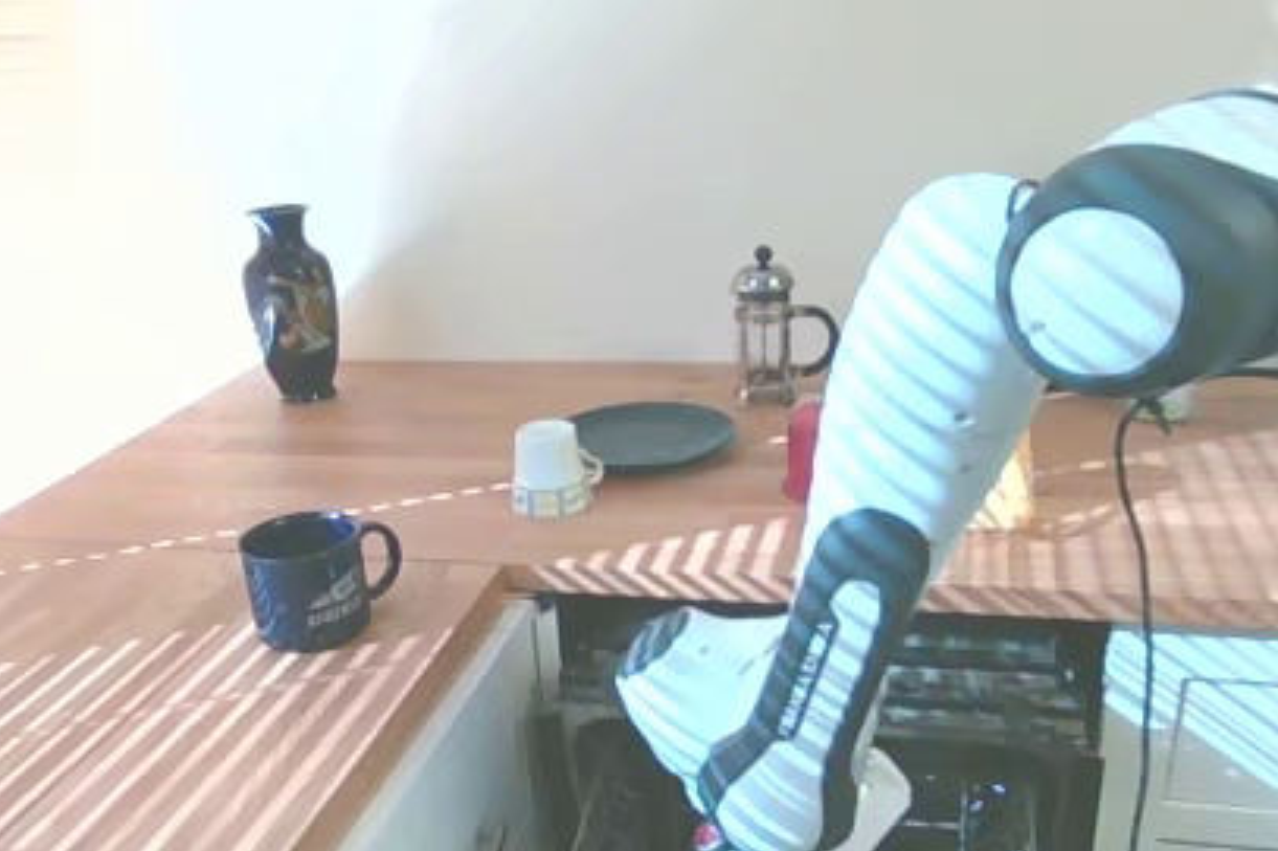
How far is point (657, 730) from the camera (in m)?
0.853
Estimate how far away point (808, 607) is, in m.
0.688
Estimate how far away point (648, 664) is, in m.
0.841
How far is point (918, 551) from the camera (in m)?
0.657
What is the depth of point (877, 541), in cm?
65.9
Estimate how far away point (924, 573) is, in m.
0.662
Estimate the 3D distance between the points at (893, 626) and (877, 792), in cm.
31.4
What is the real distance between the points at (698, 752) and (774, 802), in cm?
12.0
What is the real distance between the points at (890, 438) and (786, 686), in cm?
15.5
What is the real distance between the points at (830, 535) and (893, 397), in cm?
8.1
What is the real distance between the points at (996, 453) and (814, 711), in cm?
17.6
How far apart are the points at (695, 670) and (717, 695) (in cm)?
2.5
